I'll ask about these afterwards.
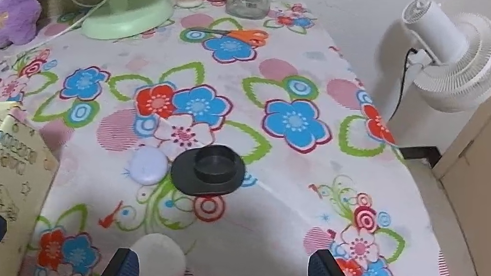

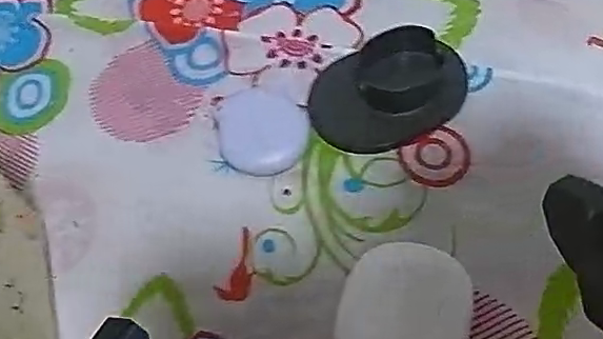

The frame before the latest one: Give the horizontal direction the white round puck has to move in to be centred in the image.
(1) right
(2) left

1

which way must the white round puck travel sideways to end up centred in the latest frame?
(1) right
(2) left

2

